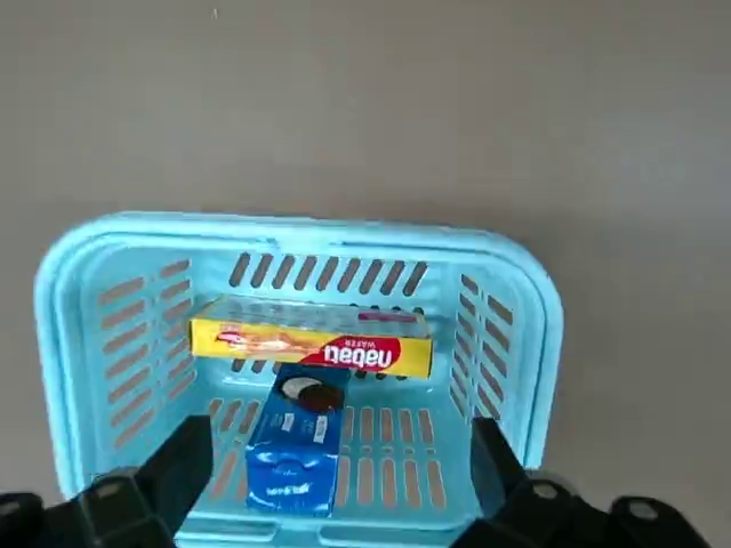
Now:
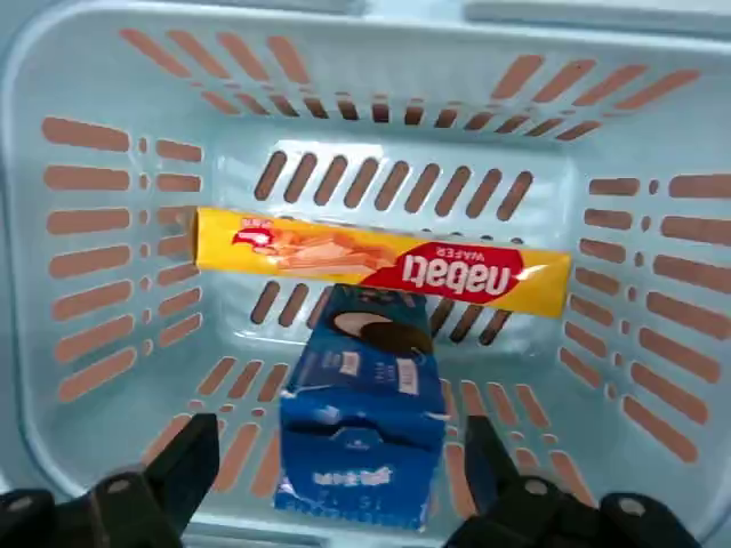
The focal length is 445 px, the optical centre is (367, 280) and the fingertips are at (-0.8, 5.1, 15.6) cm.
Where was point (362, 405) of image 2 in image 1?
[291, 451]
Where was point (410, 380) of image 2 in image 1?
[321, 432]
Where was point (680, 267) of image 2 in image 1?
[491, 353]
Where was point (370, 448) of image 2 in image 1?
[297, 474]
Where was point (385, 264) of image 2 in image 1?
[313, 351]
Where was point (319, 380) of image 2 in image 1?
[268, 436]
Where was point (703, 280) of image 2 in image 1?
[497, 365]
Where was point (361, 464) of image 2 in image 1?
[292, 483]
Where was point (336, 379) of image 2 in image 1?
[278, 435]
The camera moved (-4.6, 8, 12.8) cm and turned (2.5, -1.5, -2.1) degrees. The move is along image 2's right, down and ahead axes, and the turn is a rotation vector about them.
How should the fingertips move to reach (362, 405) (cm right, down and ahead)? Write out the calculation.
Same point in image 1: (291, 451)
Lens distortion: small
With the camera's turn undone = (291, 451) rotated by (-2.5, 1.5, 2.1) degrees = (295, 470)
Disparity in x = 295 - 362 = -67 px
Pixels from centre = 295 - 367 = -72 px
Depth = (focal length * move right - pixels from centre * move ahead) / disparity = (445 * (-4.6) - (-72) * 12.8) / (-67) = (-2047 - (-921.6)) / (-67) = -1125.4 / (-67) = 16.8 cm
Right of the camera = (x - centre x) * depth / focal length = (362 - 367) * 16.8 / 445 = -0.2 cm
Down from the camera = (y - centre y) * depth / focal length = (405 - 280) * 16.8 / 445 = 4.7 cm
Offset = (right, down, depth) - fingertips = (-0.2, 4.7, 16.8) - (-0.8, 5.1, 15.6) = (0.6, -0.4, 1.2) cm
Between the fingers? maybe
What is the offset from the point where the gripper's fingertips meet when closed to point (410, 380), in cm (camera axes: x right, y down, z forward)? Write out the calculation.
Same point in image 1: (321, 432)
Lens distortion: small
With the camera's turn undone = (321, 432) rotated by (-2.5, 1.5, 2.1) degrees = (326, 452)
Disparity in x = 326 - 410 = -84 px
Pixels from centre = 326 - 367 = -41 px
Depth = (focal length * move right - pixels from centre * move ahead) / disparity = (445 * (-4.6) - (-41) * 12.8) / (-84) = (-2047 - (-524.8)) / (-84) = -1522.2 / (-84) = 18.1 cm
Right of the camera = (x - centre x) * depth / focal length = (410 - 367) * 18.1 / 445 = 1.7 cm
Down from the camera = (y - centre y) * depth / focal length = (380 - 280) * 18.1 / 445 = 4.1 cm
Offset = (right, down, depth) - fingertips = (1.7, 4.1, 18.1) - (-0.8, 5.1, 15.6) = (2.5, -1.0, 2.5) cm
Between the fingers? no
